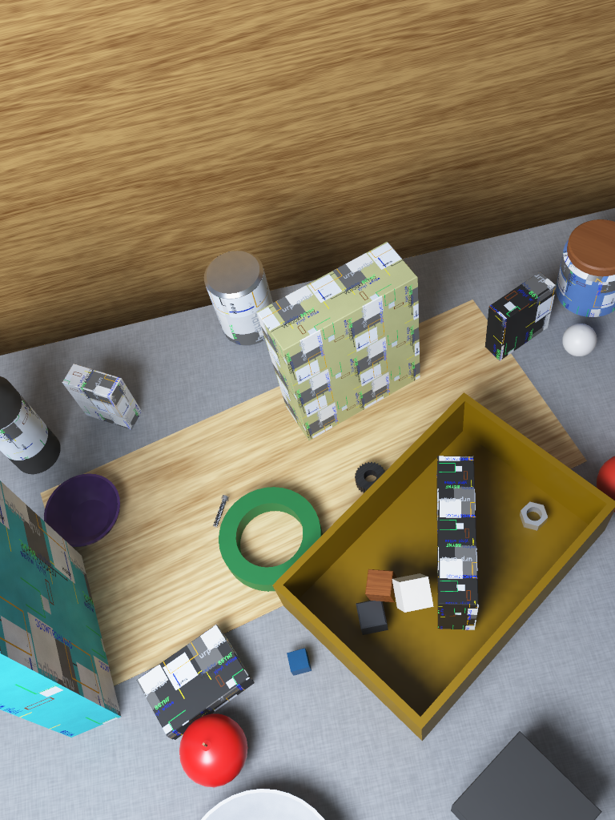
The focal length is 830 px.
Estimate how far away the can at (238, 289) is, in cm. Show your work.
Actual size ≈ 12.5 cm
Opposite edges: (226, 252), (256, 343)
Apparent size = √((256 - 226)² + (343 - 252)²) = 96 px
Distance from the camera = focal length × actual size / apparent size = 830 × 12.5 / 96 = 108.1 cm
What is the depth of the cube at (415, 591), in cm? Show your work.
Actual size ≈ 3.5 cm
Opposite edges: (395, 596), (429, 589)
Apparent size = √((429 - 395)² + (596 - 589)²) = 35 px
Distance from the camera = focal length × actual size / apparent size = 830 × 3.5 / 35 = 83.0 cm
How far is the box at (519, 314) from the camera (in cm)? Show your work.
Actual size ≈ 9.8 cm
Opposite edges: (485, 339), (554, 291)
Apparent size = √((554 - 485)² + (339 - 291)²) = 84 px
Distance from the camera = focal length × actual size / apparent size = 830 × 9.8 / 84 = 96.8 cm
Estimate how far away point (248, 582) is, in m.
0.91
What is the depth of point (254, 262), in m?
1.02
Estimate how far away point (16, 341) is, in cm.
146.0
